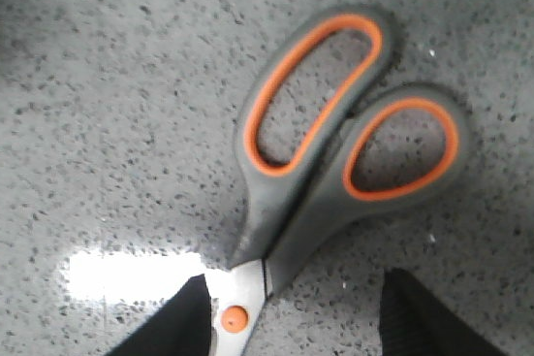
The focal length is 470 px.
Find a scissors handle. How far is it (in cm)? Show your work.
Position in the image: (275, 186)
Edges: (246, 99), (324, 149)
Span in pixels = sqrt((324 - 246)^2 + (149 - 99)^2) = 93 px
Real span: about 3.3 cm
Distance from the camera = focal length * real span / span in pixels = 470 * 3.3 / 93 = 16.7 cm
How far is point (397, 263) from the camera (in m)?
0.176
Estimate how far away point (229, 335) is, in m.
0.174
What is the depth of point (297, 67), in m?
0.177
